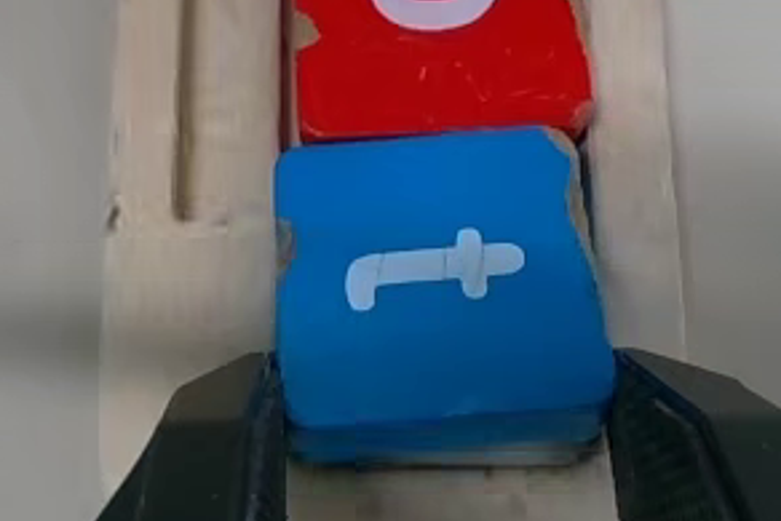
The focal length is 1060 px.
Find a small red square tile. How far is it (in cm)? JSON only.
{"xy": [437, 25], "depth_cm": 10.9}
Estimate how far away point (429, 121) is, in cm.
10.7
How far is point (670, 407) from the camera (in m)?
0.08
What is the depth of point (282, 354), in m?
0.09
